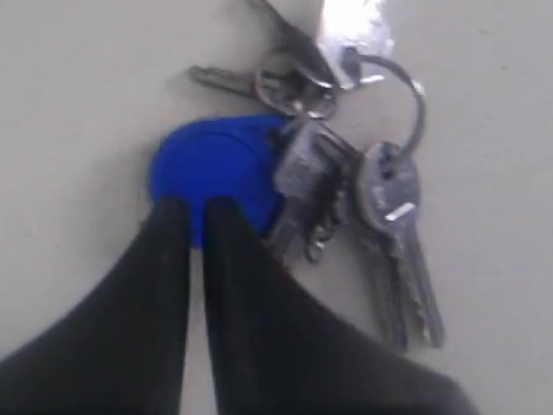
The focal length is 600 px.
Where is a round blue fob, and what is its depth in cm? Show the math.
Pixel: (211, 170)
Edges: (147, 181), (274, 181)
Apparent span = 274 − 147 = 127 px
True span ≈ 3.0 cm
Distance = focal length × true span / apparent span = 600 × 3.0 / 127 = 14.2 cm
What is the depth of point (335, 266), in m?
0.153
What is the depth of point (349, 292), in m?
0.153
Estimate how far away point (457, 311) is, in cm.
15.4
